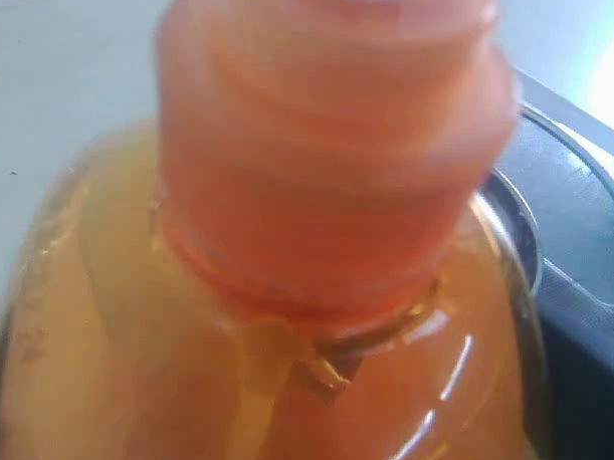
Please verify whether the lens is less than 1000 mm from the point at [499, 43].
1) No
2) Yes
2)
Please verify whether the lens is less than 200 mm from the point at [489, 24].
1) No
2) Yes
1)
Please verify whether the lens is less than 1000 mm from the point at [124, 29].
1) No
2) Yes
2)
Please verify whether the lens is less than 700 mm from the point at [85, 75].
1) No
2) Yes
2)
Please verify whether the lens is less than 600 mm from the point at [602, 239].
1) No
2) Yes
2)
